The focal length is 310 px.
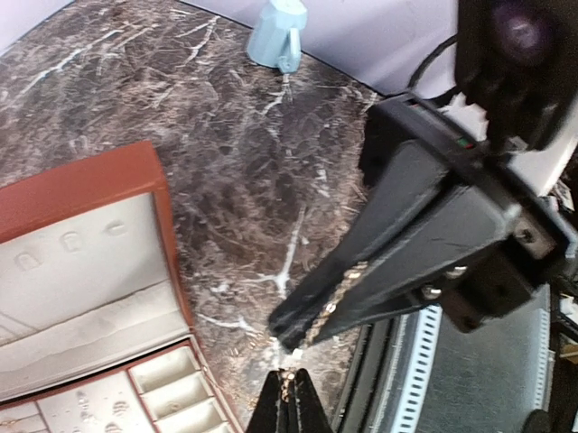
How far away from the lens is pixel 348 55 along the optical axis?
1.866ft

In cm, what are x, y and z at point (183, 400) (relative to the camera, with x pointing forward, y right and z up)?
(21.5, -8.0, -14.9)

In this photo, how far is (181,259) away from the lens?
1.040ft

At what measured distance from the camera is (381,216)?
94 millimetres

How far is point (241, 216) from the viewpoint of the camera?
35.9cm

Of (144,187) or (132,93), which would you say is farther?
(132,93)

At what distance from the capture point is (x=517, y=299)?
3.67 inches

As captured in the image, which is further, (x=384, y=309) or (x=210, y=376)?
(x=210, y=376)

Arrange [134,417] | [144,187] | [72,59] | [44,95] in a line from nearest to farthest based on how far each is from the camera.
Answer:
1. [144,187]
2. [134,417]
3. [44,95]
4. [72,59]

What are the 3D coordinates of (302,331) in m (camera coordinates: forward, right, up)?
(0.091, 0.006, -0.035)

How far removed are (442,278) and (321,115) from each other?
406mm

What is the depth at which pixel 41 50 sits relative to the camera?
35.8 centimetres

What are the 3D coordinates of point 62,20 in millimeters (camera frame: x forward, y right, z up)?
(396, -410, 370)

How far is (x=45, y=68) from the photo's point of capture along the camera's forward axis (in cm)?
34.9

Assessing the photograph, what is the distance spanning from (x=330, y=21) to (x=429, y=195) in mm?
572

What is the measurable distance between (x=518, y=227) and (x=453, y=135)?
43 mm

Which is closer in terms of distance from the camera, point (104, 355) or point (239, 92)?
point (104, 355)

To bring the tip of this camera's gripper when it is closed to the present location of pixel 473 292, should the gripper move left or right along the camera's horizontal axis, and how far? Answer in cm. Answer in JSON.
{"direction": "right", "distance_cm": 8.0}

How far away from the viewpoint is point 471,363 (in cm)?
37.4

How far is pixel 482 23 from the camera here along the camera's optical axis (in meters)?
0.052

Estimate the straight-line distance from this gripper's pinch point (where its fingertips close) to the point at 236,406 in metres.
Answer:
0.231

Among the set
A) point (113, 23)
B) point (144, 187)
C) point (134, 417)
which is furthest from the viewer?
point (113, 23)

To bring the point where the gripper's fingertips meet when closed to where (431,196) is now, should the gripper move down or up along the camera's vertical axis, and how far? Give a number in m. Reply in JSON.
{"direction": "up", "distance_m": 0.061}

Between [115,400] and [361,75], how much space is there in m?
0.658

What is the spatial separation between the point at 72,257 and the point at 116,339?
11.5cm

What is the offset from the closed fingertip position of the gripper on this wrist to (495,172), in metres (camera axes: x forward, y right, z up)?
(0.001, 0.075, 0.070)

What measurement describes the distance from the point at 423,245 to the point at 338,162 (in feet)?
1.201
